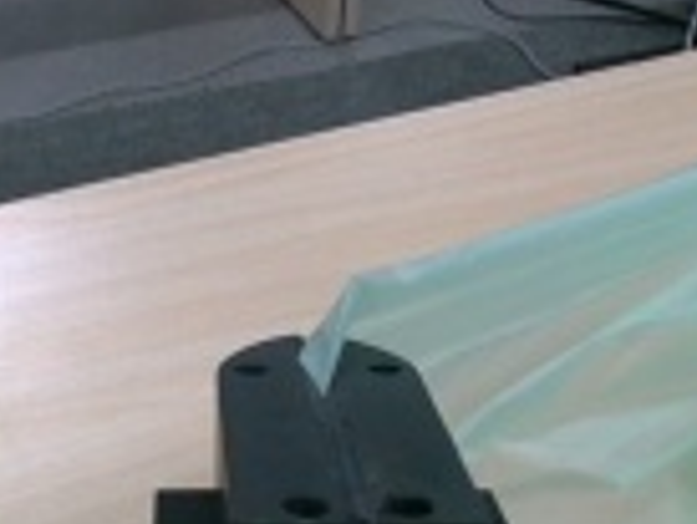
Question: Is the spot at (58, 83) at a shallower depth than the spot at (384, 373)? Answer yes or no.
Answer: No.

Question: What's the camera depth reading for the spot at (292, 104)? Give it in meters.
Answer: 1.70

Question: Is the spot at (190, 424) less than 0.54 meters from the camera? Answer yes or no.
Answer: Yes.

